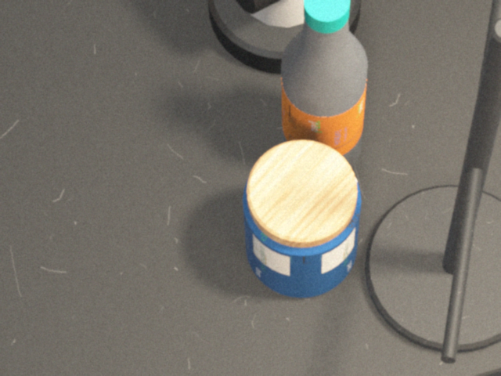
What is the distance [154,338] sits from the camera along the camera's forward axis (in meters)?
1.39

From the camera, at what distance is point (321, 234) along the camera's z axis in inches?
51.12

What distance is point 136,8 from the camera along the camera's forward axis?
1497mm

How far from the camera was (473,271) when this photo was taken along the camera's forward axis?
1.39 metres

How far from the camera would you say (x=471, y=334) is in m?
1.37

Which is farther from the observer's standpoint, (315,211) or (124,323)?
(124,323)

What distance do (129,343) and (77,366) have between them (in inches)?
1.65

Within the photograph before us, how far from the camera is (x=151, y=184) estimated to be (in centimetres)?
143.9

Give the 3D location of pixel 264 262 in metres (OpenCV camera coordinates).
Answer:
(0.010, 0.053, 1.355)

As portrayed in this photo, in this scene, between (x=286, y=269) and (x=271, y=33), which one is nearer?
(x=286, y=269)

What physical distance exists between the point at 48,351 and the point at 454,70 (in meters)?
0.38

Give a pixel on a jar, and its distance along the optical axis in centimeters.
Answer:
[301, 218], 130.3 centimeters

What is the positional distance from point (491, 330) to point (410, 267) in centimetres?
7.6

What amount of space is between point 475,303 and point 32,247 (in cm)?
33.2

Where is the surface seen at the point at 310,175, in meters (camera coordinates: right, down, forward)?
(0.041, -0.009, 1.316)

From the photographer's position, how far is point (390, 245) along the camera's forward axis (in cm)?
140.2

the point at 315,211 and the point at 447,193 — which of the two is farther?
the point at 447,193

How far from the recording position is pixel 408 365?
4.529 ft
